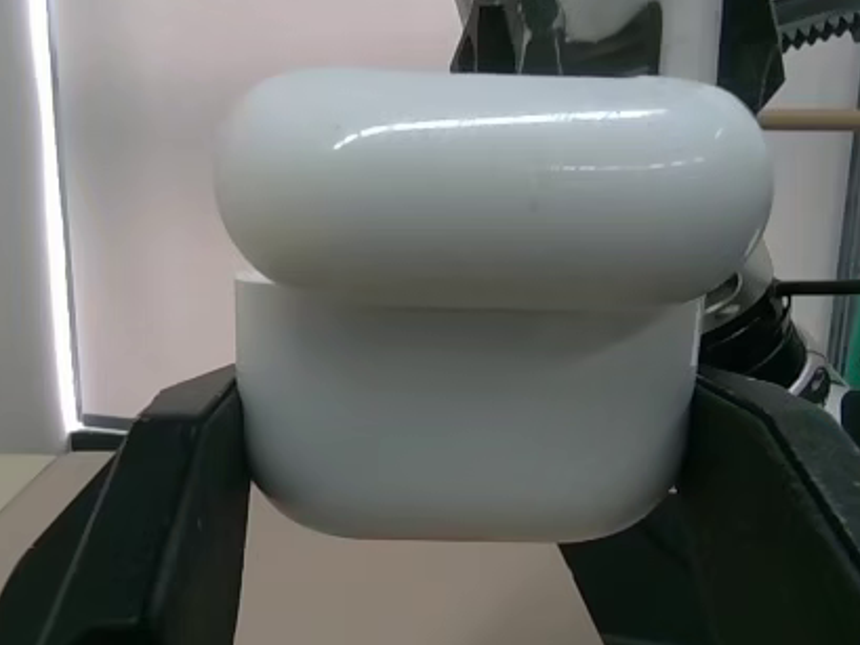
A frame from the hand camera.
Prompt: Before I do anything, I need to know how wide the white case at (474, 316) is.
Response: roughly 4.9 cm

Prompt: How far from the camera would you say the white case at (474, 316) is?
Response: It's 8.5 cm away.

